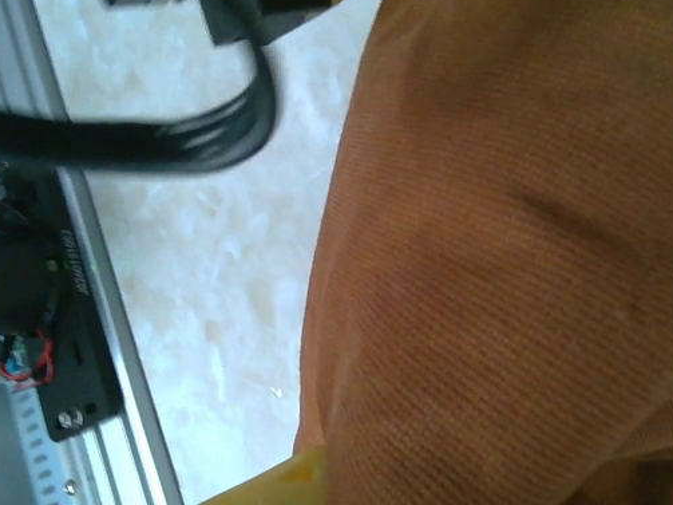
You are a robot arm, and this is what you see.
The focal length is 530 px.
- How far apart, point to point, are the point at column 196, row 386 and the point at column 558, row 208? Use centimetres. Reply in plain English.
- The point at column 196, row 386 and the point at column 558, row 208 sit about 25.5 cm from each other.
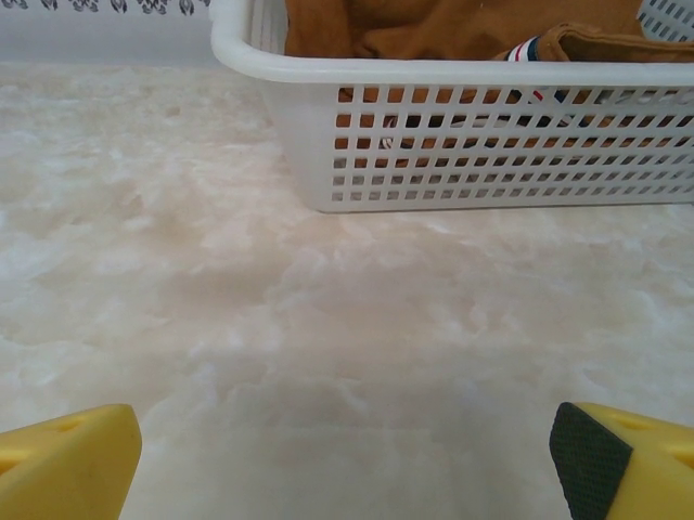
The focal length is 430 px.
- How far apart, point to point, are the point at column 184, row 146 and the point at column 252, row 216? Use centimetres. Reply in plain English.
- The point at column 184, row 146 and the point at column 252, row 216 sit about 9.3 cm from each other.
